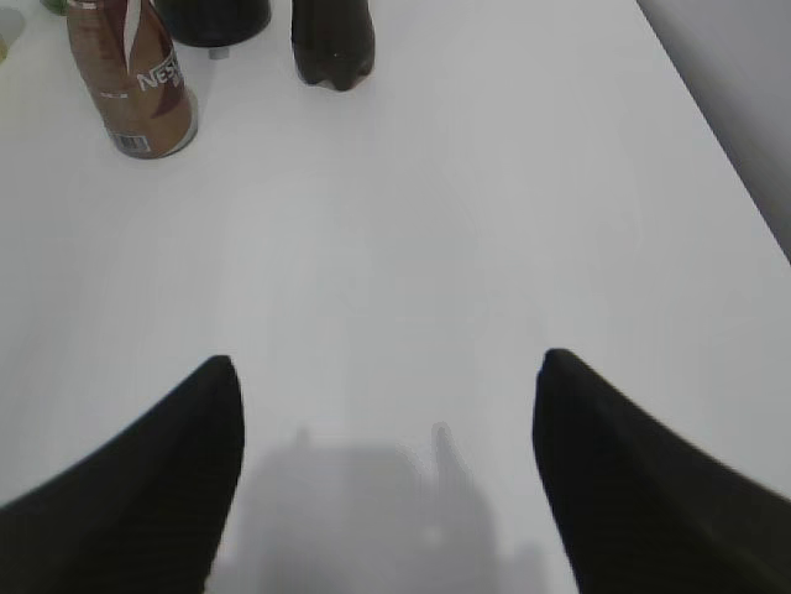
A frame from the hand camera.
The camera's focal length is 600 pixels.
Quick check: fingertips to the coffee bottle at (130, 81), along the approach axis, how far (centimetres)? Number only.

26.6

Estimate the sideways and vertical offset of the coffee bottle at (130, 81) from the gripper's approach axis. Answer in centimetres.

14.3 left and 3.0 up

